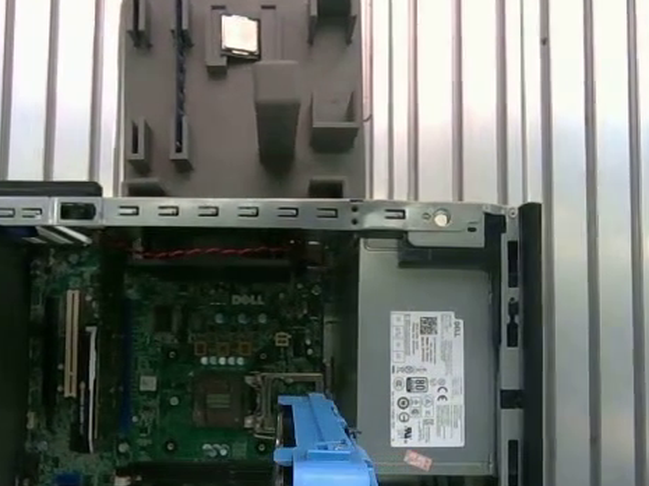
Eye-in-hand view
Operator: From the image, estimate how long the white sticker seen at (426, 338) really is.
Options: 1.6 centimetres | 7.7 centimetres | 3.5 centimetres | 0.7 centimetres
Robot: 7.7 centimetres
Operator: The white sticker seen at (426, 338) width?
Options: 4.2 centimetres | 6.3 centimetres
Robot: 4.2 centimetres
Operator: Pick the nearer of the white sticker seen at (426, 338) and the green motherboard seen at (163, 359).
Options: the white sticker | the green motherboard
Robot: the white sticker
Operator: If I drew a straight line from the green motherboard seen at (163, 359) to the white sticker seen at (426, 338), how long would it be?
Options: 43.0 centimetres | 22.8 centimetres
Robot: 22.8 centimetres
